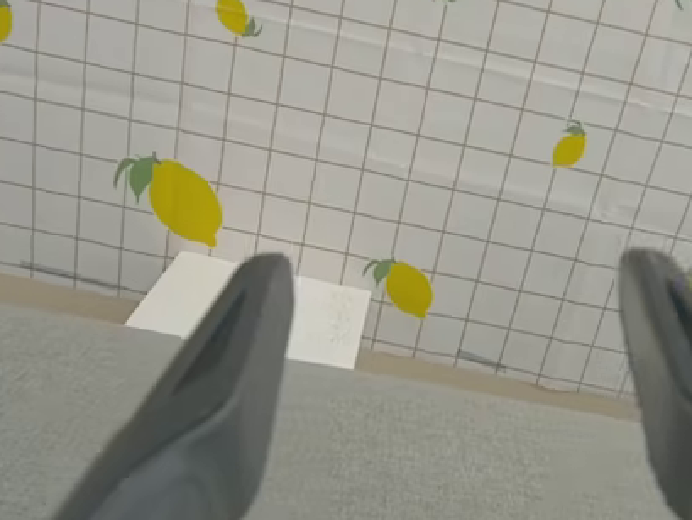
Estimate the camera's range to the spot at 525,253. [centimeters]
It's roughly 86.6 cm from the lens.

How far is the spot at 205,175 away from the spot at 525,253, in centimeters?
I get 34.2 cm.

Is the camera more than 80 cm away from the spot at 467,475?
no

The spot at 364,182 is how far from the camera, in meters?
Looks like 0.855 m.

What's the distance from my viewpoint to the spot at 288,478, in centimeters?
It's roughly 32.9 cm from the lens.

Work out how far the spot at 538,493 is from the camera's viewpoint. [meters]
Roughly 0.342 m.

